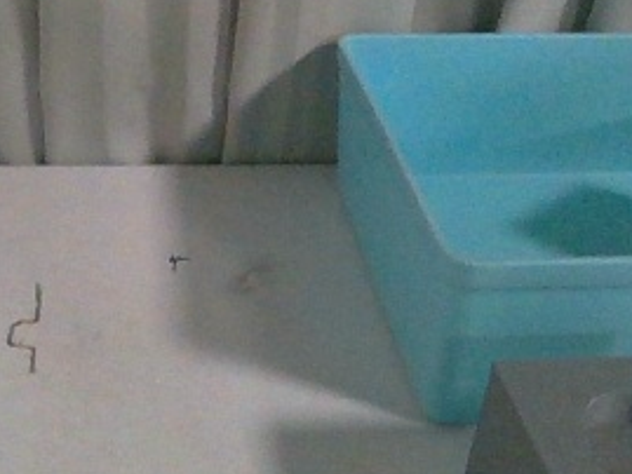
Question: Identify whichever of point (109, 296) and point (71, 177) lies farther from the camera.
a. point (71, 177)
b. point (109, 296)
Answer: a

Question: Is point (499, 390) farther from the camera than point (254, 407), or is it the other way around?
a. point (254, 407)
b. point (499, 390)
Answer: a

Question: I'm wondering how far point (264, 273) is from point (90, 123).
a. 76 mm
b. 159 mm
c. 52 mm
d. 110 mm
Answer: b

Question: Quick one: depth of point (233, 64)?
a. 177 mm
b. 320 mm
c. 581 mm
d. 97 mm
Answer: c

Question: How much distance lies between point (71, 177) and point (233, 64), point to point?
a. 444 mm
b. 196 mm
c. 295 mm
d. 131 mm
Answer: d

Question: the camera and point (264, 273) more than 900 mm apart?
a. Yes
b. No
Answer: b

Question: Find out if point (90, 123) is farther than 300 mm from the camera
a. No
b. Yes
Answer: b

